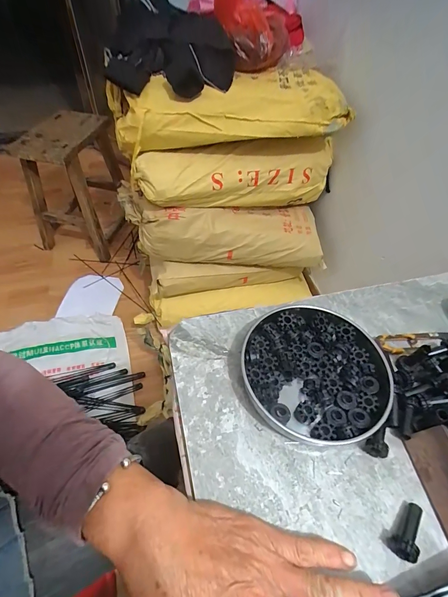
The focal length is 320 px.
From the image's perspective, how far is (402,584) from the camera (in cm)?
22.2

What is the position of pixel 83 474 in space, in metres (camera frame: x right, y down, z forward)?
(-0.096, 0.121, 0.217)

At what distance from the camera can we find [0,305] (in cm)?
150.7

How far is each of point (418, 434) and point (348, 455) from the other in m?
0.064

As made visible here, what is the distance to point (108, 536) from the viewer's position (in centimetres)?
20.1

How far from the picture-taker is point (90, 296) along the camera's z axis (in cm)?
143.0

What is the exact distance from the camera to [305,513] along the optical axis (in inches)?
9.64

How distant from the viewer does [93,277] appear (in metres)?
1.503

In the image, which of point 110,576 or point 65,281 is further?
point 65,281

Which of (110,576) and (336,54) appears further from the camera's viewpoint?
(336,54)

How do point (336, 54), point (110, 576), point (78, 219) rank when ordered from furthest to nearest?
point (78, 219) > point (336, 54) > point (110, 576)

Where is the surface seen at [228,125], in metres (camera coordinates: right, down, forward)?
(0.013, -0.465, 0.849)

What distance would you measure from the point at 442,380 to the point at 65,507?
33.8 centimetres

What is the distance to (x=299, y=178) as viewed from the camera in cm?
101.0

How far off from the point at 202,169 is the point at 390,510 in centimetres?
84.8

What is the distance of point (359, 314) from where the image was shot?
0.379 m

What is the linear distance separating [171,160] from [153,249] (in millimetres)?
284

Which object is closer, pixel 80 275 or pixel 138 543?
pixel 138 543

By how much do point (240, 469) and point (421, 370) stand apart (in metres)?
0.209

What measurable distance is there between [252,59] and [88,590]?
49.84 inches

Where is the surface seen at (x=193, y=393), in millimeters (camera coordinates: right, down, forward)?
(-30, 92, 304)

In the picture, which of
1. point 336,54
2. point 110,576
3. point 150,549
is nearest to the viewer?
point 150,549

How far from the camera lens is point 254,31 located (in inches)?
33.97
